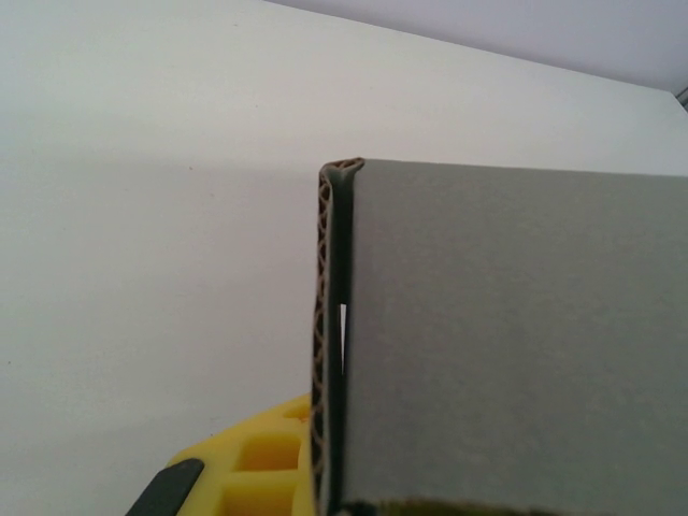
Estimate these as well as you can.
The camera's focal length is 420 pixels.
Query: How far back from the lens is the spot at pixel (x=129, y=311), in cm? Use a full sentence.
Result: Relative to the camera, the spot at pixel (x=129, y=311) sits at a depth of 21.8 centimeters.
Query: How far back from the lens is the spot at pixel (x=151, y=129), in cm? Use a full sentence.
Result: Relative to the camera, the spot at pixel (x=151, y=129) sits at a depth of 28.3 centimeters.
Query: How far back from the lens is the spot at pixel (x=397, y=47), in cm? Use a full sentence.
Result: Relative to the camera, the spot at pixel (x=397, y=47) sits at a depth of 44.3 centimeters.
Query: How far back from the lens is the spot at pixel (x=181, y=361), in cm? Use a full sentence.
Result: Relative to the camera, the spot at pixel (x=181, y=361) sits at a depth of 21.3 centimeters.
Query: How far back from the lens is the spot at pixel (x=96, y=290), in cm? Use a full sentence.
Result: Relative to the camera, the spot at pixel (x=96, y=290) sits at a depth of 21.7 centimeters.
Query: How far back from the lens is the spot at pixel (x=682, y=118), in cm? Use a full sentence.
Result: Relative to the camera, the spot at pixel (x=682, y=118) sits at a depth of 60.4 centimeters.
